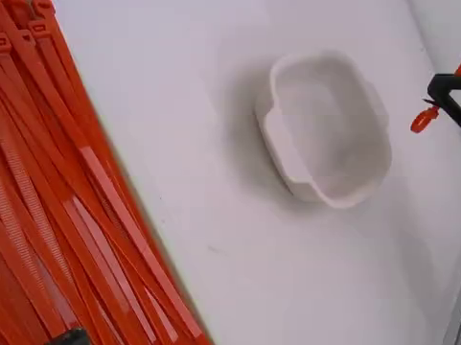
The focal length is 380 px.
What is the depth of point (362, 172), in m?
0.417
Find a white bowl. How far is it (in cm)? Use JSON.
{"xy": [322, 116], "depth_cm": 41.5}
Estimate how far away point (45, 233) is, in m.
0.175
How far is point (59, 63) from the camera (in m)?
0.196
